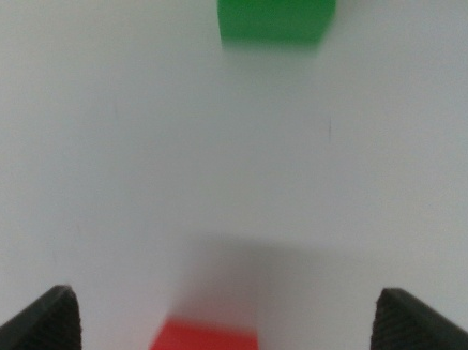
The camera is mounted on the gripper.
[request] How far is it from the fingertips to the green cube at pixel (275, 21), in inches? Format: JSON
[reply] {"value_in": 6.2}
